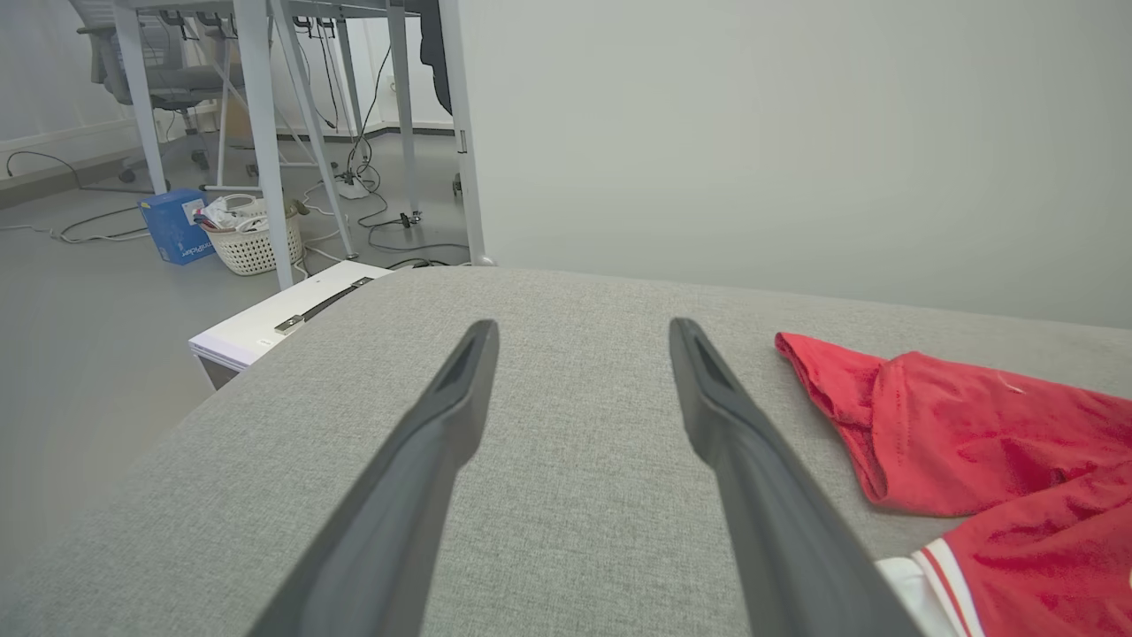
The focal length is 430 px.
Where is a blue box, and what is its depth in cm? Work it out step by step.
Pixel: (172, 226)
Endpoints: (168, 191), (194, 260)
Size in the image = sqrt((194 - 168)^2 + (260 - 191)^2) = 74 px
Physical size ≈ 21.7 cm
Distance from the camera = focal length * physical size / size in the image = 430 * 21.7 / 74 = 126.1 cm
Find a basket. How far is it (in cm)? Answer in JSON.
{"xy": [242, 242], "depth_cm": 119.3}
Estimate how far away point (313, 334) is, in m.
0.383
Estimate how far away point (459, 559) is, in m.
0.201
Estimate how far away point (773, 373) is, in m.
0.305
